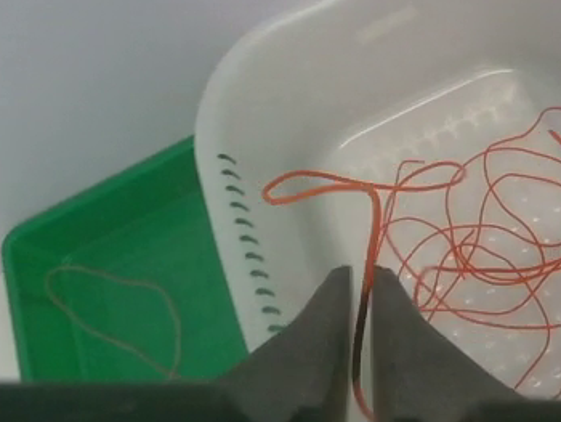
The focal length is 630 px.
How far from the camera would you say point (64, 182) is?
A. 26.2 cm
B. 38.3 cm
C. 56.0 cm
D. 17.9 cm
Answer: C
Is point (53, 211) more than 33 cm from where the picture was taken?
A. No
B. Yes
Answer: B
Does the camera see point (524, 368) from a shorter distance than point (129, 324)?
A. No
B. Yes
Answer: B
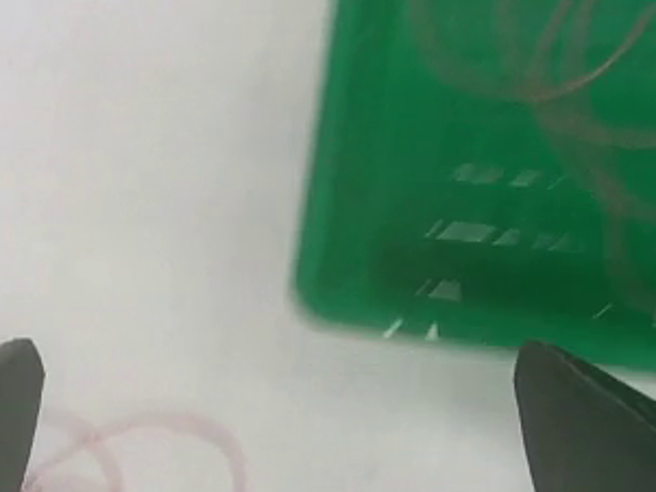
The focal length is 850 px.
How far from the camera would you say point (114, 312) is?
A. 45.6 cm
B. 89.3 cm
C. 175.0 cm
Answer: A
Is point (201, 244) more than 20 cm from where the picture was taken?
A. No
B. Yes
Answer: B
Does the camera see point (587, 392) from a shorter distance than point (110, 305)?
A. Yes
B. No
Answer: A
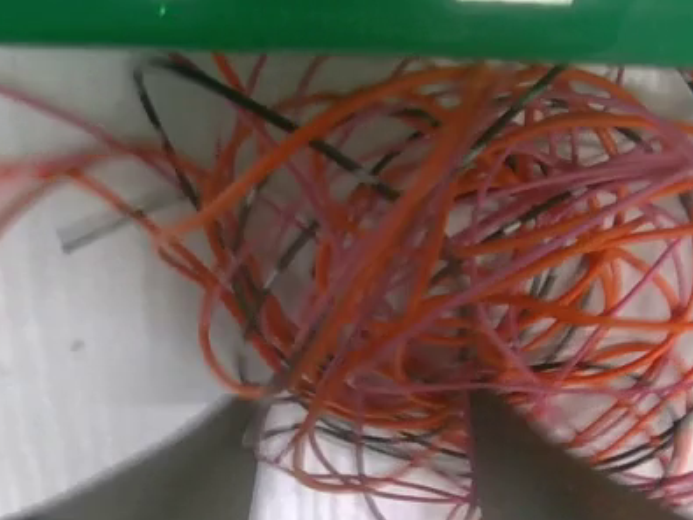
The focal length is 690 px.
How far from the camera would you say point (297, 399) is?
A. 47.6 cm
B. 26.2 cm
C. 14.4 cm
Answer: C
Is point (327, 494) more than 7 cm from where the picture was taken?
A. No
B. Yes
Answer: B
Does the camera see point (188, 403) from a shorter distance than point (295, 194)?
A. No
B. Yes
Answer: A
